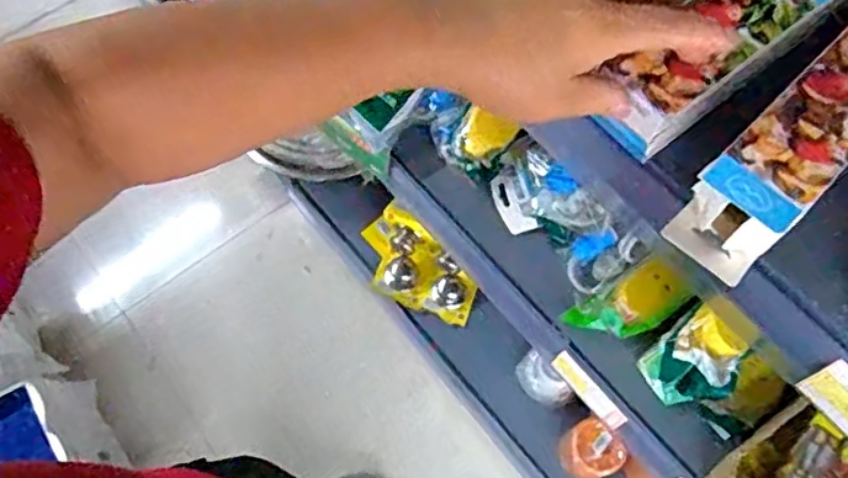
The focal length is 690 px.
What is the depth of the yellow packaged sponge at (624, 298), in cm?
72.4
